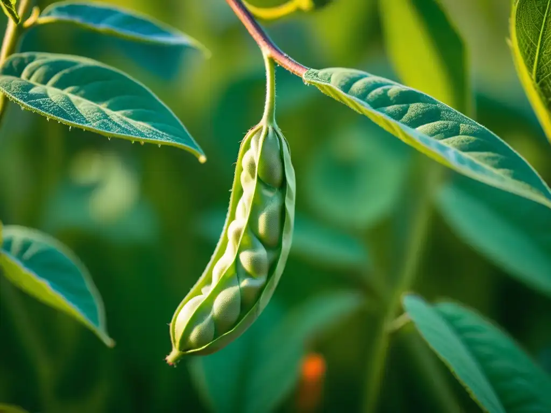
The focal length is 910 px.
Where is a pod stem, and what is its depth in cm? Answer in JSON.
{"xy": [270, 92], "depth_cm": 20.7}
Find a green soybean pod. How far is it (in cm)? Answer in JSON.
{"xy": [242, 249], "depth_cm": 21.0}
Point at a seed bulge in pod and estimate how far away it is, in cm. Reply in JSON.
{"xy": [271, 160], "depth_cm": 20.6}
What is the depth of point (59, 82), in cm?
22.6
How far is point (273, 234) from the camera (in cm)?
20.8
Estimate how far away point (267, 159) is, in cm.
20.5
